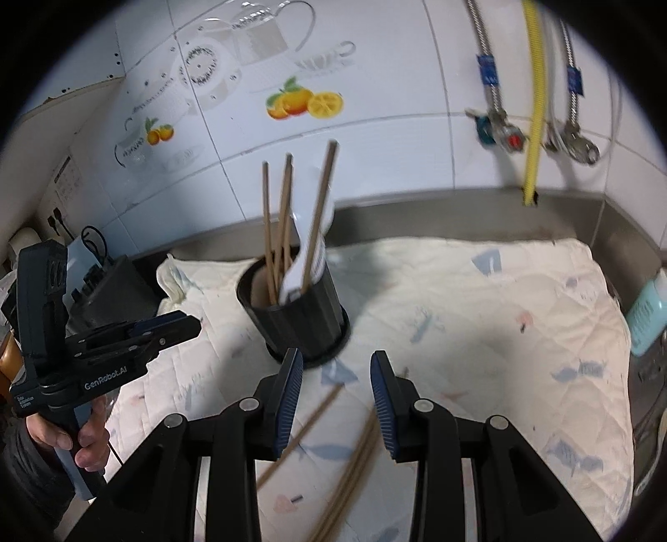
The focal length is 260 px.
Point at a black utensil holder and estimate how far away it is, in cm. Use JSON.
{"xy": [313, 324], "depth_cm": 26.1}
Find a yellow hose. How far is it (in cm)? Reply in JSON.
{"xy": [531, 189], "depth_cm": 26.9}
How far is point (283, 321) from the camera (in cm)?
24.3
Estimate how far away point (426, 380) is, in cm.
25.1
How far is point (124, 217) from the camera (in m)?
0.411
